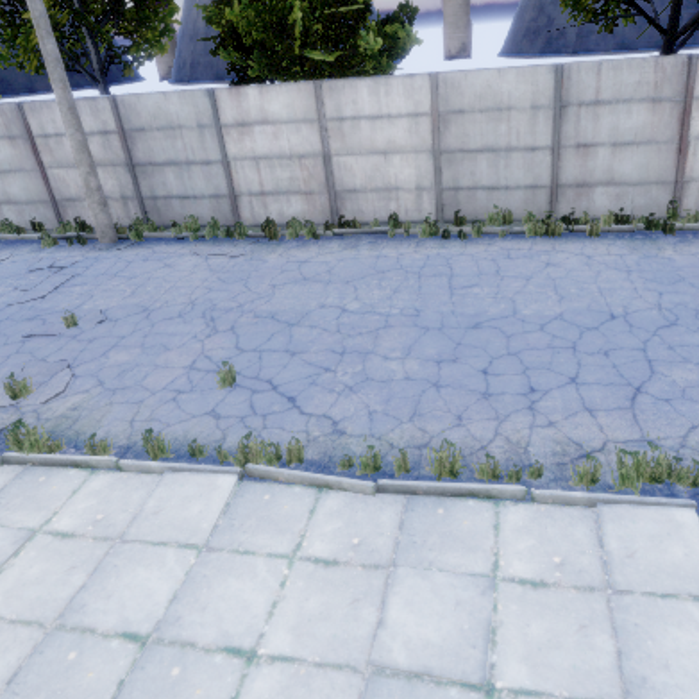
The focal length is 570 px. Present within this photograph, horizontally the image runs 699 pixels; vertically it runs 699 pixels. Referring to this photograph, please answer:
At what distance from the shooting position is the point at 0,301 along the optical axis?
13318 millimetres

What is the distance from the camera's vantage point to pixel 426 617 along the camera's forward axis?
5.19 metres

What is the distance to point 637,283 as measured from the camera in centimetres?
1045

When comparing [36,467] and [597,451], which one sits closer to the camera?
[597,451]

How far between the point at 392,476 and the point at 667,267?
7.83m

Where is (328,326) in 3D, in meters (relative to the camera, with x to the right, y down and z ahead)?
(-0.36, -0.45, 10.40)

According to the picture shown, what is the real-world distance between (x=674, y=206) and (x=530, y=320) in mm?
6599

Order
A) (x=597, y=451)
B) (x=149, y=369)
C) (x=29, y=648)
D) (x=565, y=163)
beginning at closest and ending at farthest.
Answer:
(x=29, y=648) < (x=597, y=451) < (x=149, y=369) < (x=565, y=163)

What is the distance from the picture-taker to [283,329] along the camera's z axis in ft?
34.4

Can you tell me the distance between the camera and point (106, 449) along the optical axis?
7.86 metres

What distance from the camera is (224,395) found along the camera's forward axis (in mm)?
8799

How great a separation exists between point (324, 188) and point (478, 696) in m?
12.9

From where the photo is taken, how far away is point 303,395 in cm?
853

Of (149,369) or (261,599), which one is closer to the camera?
(261,599)

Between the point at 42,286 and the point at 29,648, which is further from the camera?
the point at 42,286

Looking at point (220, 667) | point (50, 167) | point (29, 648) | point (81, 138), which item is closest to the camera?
point (220, 667)

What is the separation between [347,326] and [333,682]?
6.26 meters

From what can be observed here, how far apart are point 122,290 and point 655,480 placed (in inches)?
442

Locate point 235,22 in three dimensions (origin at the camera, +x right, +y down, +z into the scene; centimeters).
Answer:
(-335, -970, 1654)

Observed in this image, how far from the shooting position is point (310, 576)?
19.0 ft

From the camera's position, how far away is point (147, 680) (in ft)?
16.9

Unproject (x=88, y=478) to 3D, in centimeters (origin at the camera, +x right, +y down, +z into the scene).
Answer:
(-320, 156, 755)

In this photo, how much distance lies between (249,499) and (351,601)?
1.87 meters
